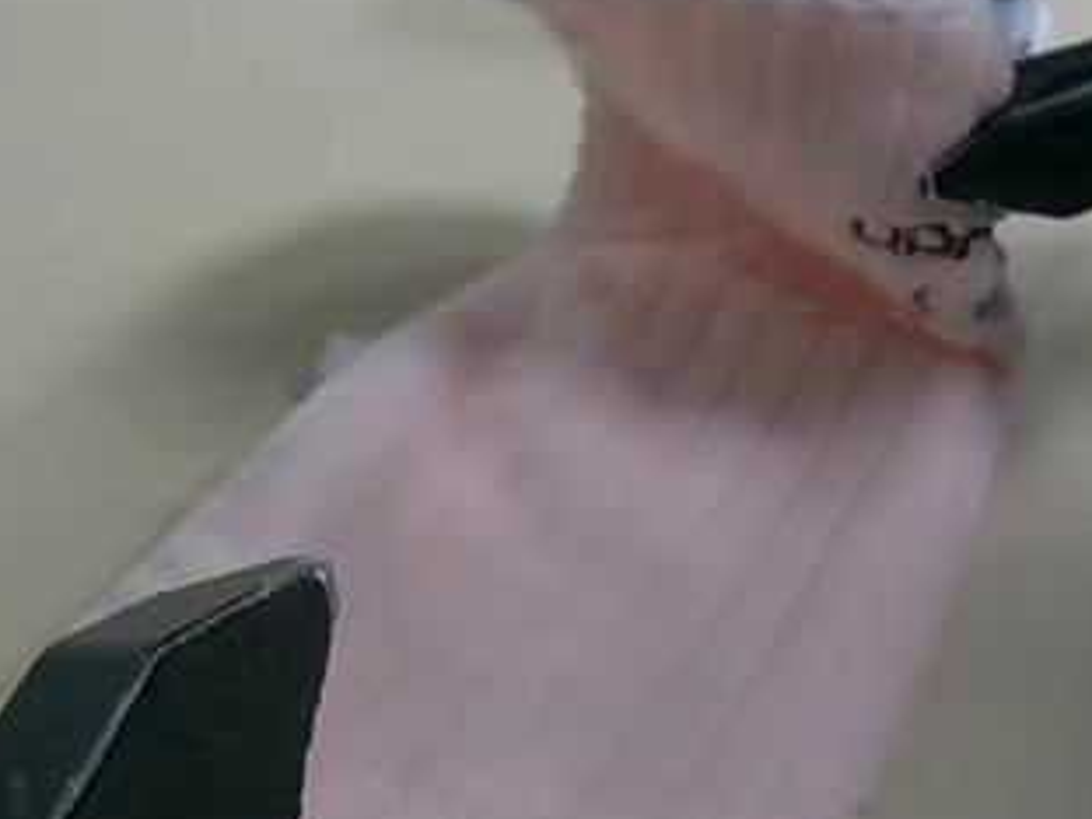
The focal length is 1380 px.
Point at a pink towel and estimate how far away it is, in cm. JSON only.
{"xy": [638, 505], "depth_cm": 27.1}
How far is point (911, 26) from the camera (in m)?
0.260
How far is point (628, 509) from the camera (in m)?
0.269
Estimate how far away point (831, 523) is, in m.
0.284
